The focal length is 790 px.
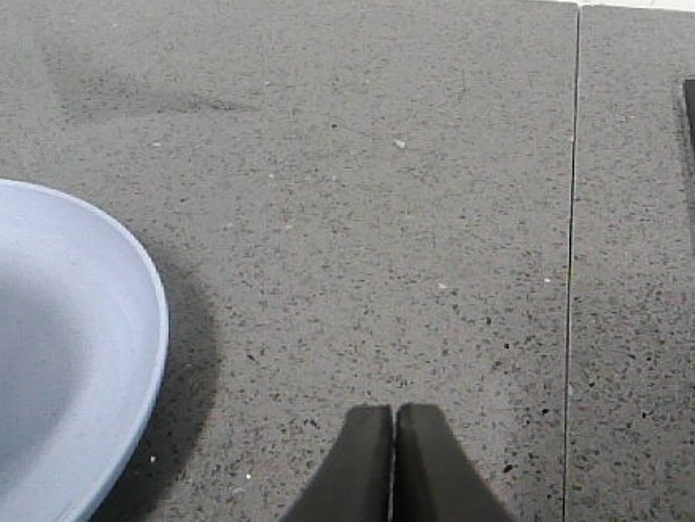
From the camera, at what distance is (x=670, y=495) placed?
24.4 centimetres

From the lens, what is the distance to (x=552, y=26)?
19.60 inches

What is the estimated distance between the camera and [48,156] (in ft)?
1.317

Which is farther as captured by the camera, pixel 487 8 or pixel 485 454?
pixel 487 8

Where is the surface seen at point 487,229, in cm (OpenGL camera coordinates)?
(6.1, 1.4, -34.8)

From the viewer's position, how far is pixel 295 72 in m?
0.460

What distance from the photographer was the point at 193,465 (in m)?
0.263

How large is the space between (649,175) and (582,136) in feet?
0.137

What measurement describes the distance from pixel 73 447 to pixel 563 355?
16.9cm

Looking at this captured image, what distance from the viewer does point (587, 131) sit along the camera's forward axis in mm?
407

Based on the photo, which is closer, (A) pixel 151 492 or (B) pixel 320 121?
(A) pixel 151 492

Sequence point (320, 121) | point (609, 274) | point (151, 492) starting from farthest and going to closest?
point (320, 121) > point (609, 274) > point (151, 492)

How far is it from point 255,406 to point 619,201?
0.194m

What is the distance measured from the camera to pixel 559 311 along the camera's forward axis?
0.307 m

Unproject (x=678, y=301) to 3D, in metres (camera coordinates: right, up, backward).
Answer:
(0.130, -0.016, -0.311)

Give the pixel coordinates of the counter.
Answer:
[573, 228]

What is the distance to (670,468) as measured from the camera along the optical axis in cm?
25.1

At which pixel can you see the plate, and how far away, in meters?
[50,389], 0.282 meters

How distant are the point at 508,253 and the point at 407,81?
0.503 feet
